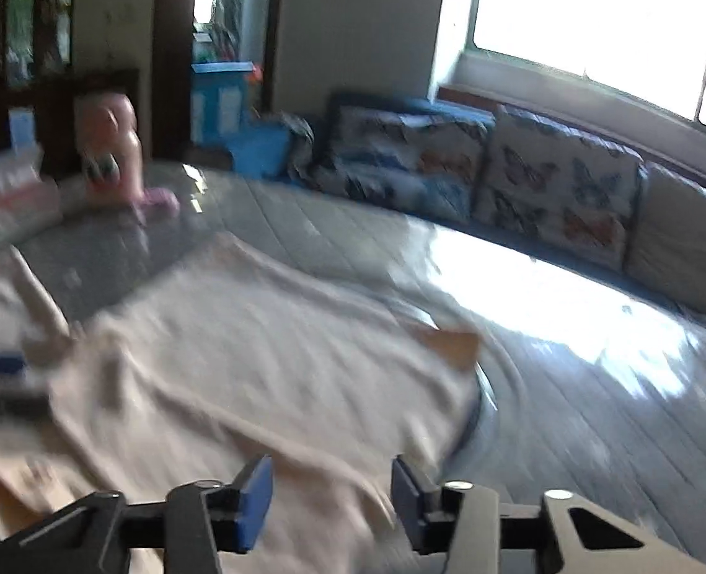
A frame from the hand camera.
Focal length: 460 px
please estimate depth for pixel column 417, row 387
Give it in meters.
0.342 m
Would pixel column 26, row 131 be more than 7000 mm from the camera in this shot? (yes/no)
no
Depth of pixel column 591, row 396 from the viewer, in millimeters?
363 mm
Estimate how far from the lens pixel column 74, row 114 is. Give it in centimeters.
272.1 cm
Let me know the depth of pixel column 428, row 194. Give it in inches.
66.2 in
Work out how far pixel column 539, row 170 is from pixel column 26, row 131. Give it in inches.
179.1 in
